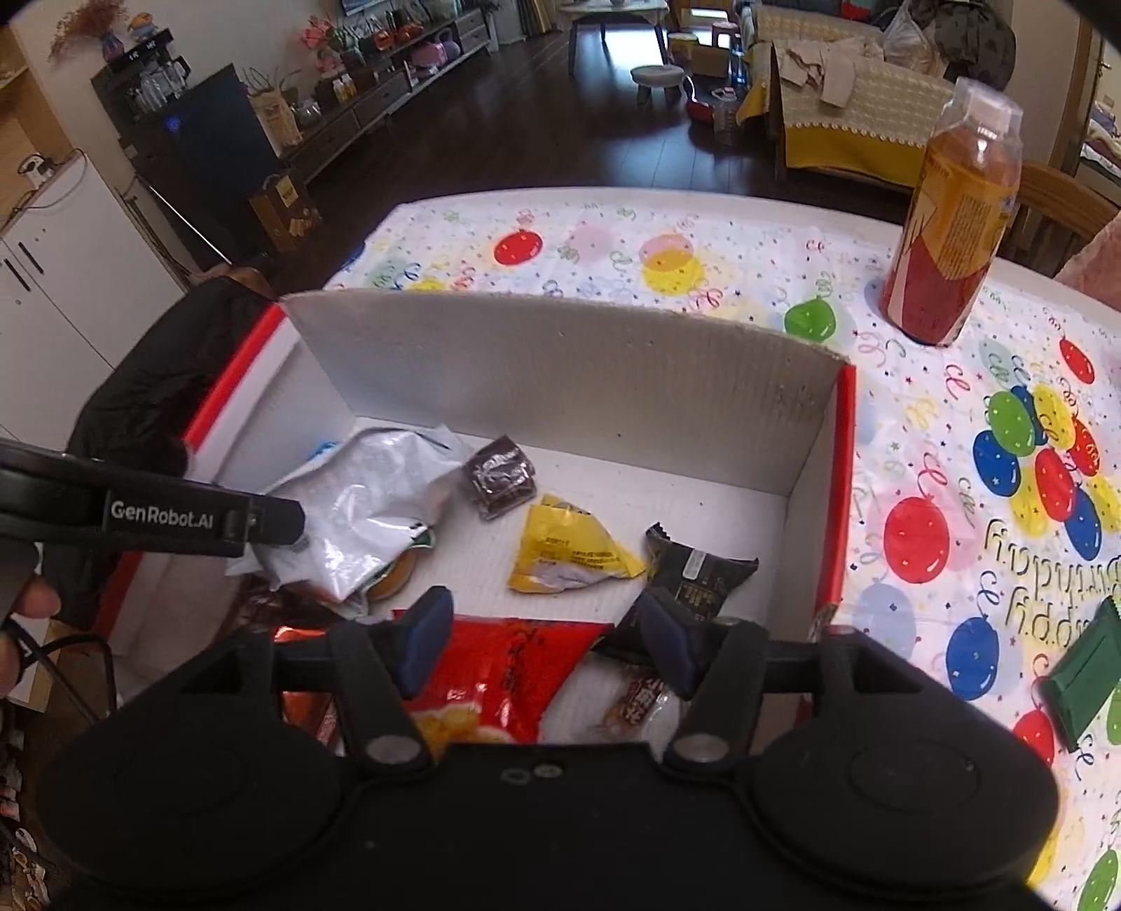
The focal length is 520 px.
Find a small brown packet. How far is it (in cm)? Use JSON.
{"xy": [499, 477], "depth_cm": 25.9}
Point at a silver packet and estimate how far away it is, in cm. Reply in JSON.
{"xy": [365, 511], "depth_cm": 21.9}
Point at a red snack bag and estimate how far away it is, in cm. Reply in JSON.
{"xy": [505, 673], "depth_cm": 17.7}
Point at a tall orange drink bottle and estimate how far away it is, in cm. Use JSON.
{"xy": [953, 204], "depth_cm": 19.9}
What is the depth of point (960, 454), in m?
0.241
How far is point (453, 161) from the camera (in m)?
2.022
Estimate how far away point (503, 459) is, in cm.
26.1
